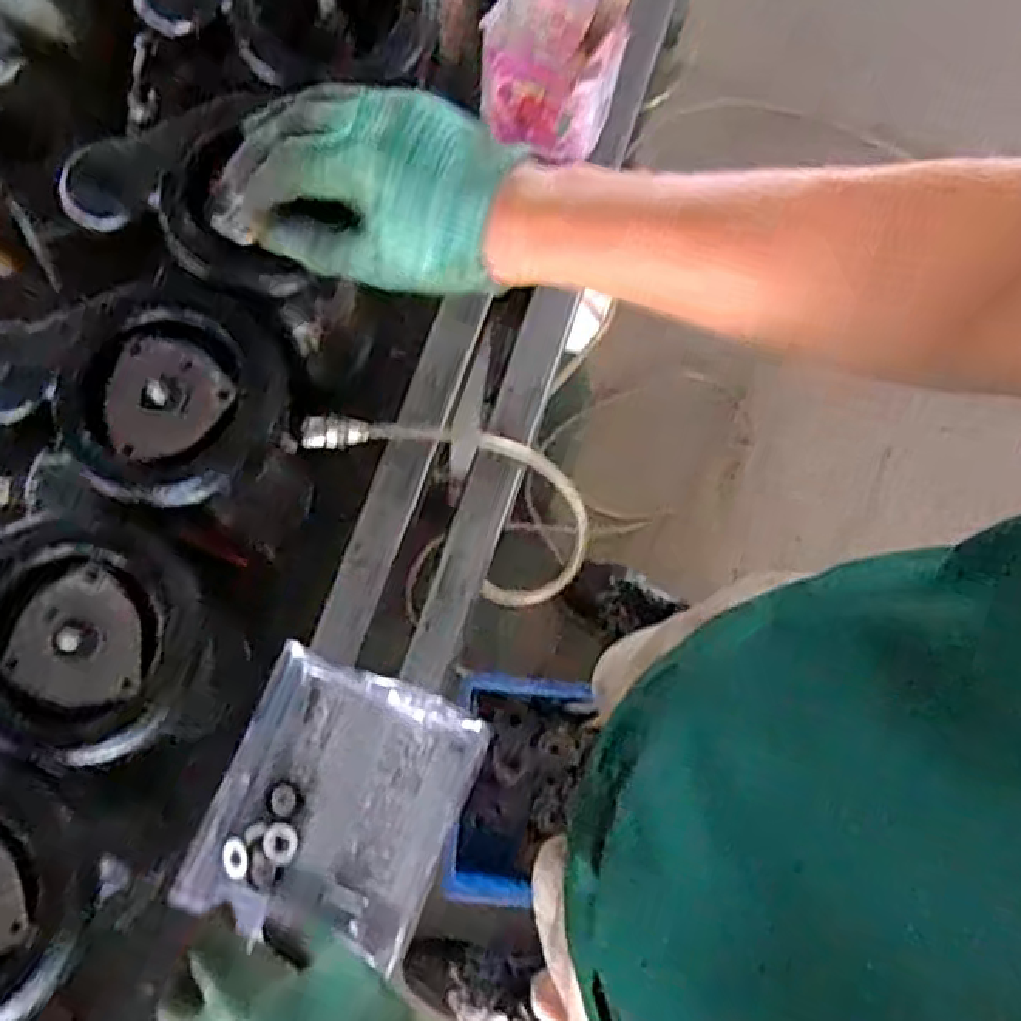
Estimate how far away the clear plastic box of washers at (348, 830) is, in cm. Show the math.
Opposite edges: (367, 671), (256, 939)
Physical span ≈ 18.3 cm
Apparent span = √((367 - 256)² + (939 - 671)²) = 290 px
Focal length ≈ 880 px
Depth = focal length · physical span / apparent span = 880 · 18.3 / 290 = 55.5 cm
